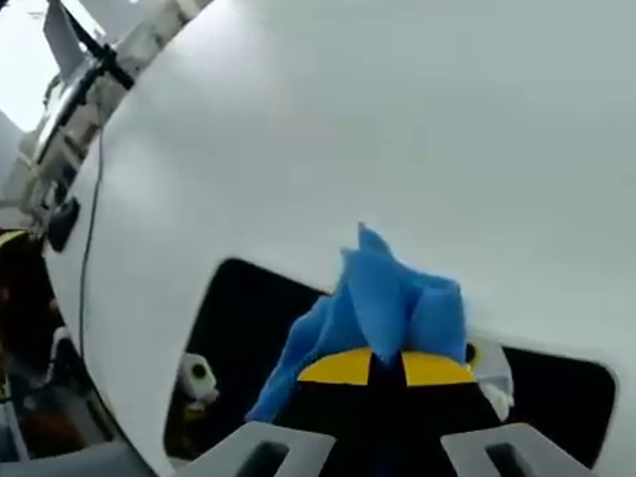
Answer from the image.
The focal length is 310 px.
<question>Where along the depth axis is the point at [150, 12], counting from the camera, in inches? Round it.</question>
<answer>101 in</answer>
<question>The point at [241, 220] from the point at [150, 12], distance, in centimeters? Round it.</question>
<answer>411 cm</answer>
